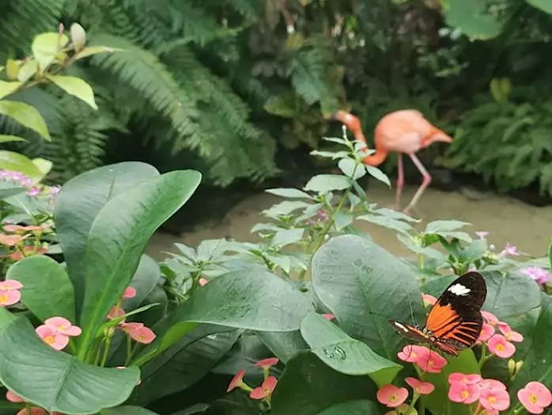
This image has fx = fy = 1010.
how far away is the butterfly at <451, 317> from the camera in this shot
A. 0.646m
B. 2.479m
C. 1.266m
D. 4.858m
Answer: A
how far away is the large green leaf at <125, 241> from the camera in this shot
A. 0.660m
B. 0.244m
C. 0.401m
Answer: A
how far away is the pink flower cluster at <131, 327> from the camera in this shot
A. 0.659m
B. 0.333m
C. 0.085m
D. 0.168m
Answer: A
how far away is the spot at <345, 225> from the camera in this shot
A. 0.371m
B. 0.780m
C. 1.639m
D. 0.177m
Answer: B
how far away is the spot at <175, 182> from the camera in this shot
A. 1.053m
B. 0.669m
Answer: B
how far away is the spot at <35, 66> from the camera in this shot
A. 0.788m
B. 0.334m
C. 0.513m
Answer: A
